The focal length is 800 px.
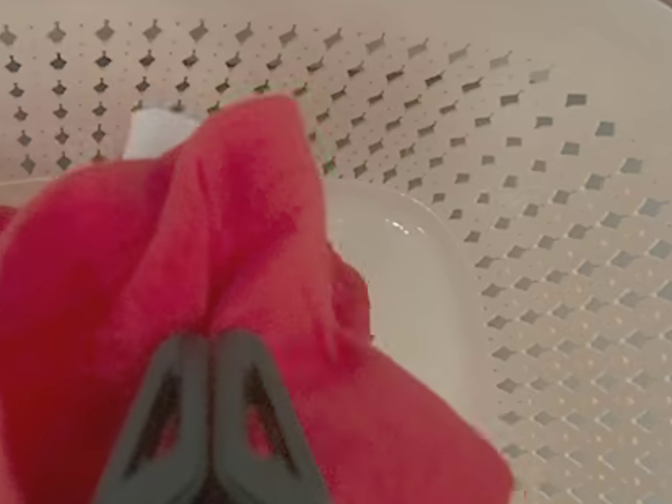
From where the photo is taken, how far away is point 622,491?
21.1 cm

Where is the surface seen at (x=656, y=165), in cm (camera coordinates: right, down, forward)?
(7.8, -2.1, 20.8)

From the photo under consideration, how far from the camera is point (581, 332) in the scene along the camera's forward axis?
0.742 ft

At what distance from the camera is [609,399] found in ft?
0.715

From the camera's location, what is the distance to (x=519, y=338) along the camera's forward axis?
245 millimetres

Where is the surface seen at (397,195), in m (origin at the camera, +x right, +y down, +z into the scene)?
(0.020, -0.018, 0.273)

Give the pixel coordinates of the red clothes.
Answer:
[228,195]

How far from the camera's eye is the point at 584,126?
217 mm

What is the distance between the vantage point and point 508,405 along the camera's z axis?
0.247m

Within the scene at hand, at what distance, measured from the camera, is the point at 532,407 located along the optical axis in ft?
0.786

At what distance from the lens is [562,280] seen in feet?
0.760
